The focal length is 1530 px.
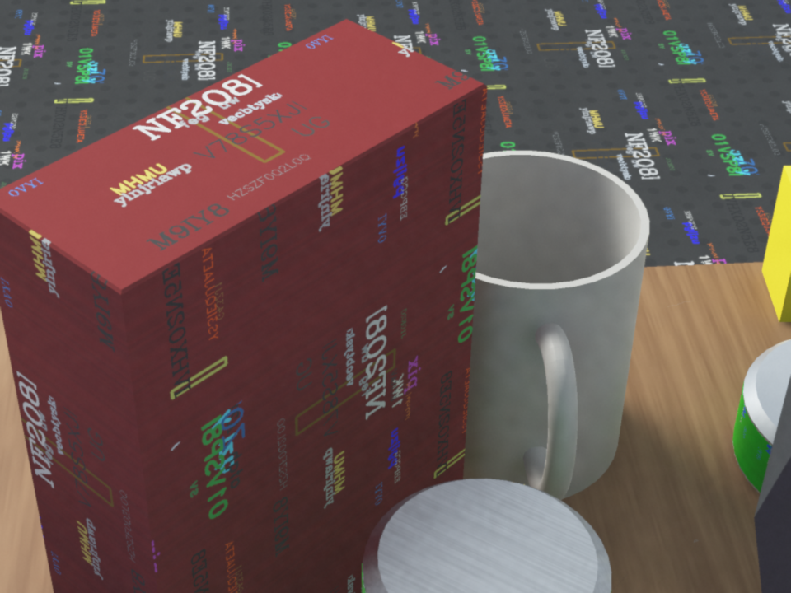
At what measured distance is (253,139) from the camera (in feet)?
1.405

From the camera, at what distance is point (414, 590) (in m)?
0.393

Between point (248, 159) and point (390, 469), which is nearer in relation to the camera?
point (248, 159)

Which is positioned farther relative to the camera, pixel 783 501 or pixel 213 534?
pixel 213 534

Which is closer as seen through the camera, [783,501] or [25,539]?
[783,501]

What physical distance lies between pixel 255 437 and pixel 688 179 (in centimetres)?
208.2

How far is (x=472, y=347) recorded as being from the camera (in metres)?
0.542

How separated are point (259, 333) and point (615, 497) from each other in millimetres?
216

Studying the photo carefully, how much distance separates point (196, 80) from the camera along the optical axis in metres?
2.669

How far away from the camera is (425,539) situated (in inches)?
16.00

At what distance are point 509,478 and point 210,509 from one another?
0.163m

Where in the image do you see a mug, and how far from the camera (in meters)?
(551,323), 0.528 meters

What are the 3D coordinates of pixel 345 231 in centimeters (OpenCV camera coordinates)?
(-1.4, -1.8, 43.3)

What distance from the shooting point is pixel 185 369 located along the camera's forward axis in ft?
1.333

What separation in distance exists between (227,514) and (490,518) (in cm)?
8.5

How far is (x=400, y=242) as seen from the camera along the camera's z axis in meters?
0.457

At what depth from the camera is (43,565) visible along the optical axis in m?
0.557

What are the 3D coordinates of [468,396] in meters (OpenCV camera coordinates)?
(0.027, 0.037, 0.557)
